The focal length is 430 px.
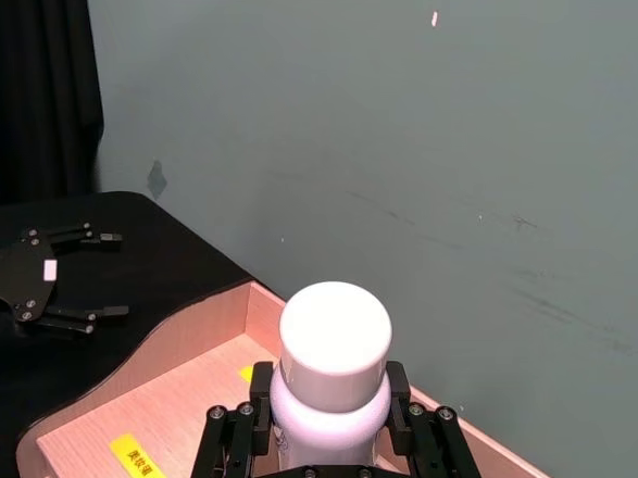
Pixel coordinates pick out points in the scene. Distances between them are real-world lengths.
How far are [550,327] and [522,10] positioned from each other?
25.6 cm

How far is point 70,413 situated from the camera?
0.268 meters

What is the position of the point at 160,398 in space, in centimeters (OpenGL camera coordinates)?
(-11.4, -11.4, -30.1)

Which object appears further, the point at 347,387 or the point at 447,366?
the point at 447,366

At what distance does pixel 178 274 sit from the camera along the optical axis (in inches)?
23.57

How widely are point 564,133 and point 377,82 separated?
17.8cm

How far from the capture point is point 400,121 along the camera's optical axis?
16.48 inches

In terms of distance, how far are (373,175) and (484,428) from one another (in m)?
0.281

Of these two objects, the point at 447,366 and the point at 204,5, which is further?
the point at 204,5

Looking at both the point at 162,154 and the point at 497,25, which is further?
the point at 162,154

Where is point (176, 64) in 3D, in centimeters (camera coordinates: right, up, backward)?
(-21.9, 26.8, -65.1)

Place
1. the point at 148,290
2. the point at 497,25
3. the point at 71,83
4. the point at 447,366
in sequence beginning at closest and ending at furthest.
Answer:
the point at 497,25
the point at 447,366
the point at 148,290
the point at 71,83

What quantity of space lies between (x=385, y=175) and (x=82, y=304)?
0.381m

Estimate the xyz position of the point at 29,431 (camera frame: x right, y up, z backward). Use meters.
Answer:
(-0.175, -0.117, -0.251)

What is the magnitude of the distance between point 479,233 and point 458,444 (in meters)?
0.291

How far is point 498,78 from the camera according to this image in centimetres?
35.1

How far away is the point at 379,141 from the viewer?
0.440 metres

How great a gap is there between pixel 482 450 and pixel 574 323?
160 millimetres

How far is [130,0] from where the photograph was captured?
69.7cm

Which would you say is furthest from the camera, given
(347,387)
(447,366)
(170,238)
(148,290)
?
(170,238)

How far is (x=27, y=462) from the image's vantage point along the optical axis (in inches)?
10.17

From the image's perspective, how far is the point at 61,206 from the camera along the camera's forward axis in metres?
0.713

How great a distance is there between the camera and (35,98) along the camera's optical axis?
0.797 m
